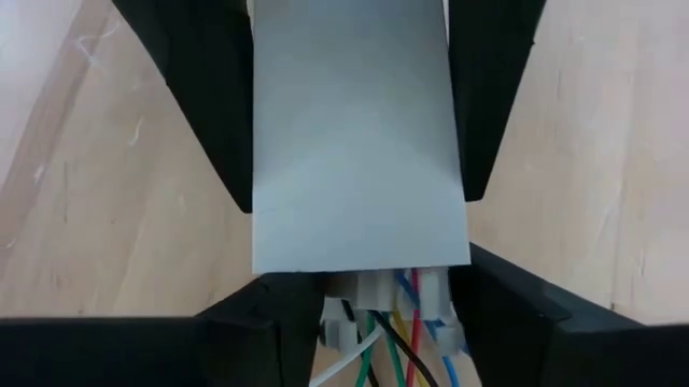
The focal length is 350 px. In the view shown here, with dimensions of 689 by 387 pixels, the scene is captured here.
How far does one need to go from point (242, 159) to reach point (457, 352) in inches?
2.82

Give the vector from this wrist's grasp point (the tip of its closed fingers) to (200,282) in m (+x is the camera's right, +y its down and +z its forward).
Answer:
(-0.064, 0.012, 0.017)

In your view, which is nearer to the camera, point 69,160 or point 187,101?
point 187,101

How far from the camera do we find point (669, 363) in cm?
3.6

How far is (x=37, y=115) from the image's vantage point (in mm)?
139

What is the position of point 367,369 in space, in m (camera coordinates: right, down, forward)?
(0.007, 0.059, 0.119)

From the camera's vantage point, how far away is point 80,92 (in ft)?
0.464

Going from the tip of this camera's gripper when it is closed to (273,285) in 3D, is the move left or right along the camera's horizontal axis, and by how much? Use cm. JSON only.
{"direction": "left", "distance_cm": 2.5}

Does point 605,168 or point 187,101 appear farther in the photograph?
point 605,168

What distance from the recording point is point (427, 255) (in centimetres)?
8.0

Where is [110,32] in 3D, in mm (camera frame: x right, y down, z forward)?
(-102, -71, 148)

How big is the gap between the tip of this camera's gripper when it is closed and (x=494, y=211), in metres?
0.053

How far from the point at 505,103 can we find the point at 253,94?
56mm

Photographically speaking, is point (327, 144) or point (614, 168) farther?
point (614, 168)

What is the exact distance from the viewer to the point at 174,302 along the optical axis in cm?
12.5

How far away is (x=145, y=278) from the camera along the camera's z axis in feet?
0.416

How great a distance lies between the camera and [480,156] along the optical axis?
8.2cm

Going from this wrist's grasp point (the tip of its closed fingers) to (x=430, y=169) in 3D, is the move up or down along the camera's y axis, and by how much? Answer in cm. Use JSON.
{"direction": "up", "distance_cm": 2.6}

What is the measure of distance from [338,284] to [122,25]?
147mm

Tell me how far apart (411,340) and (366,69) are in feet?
0.296

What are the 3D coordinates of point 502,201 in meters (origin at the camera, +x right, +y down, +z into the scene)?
(0.060, 0.002, 0.134)

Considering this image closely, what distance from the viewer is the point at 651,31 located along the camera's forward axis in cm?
15.1

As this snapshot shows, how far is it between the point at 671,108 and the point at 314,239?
161 mm

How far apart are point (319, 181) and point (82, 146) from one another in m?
0.114

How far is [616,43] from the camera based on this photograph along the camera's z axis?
0.150 m
